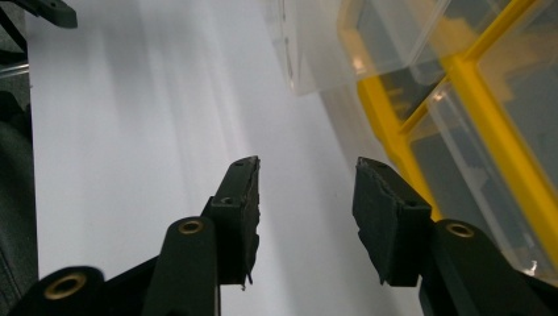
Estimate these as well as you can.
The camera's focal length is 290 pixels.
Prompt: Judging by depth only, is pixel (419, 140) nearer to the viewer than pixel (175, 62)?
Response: yep

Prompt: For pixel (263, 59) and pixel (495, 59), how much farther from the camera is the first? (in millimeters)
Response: Roughly 169 millimetres.

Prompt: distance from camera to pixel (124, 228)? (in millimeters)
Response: It's roughly 250 millimetres from the lens.

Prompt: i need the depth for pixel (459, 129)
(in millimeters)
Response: It's about 169 millimetres away.

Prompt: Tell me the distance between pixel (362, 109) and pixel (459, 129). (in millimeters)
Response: Around 127 millimetres, point to point.

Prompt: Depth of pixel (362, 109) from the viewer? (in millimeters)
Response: Roughly 289 millimetres.

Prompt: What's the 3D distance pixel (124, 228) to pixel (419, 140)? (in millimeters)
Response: Around 261 millimetres, point to point.

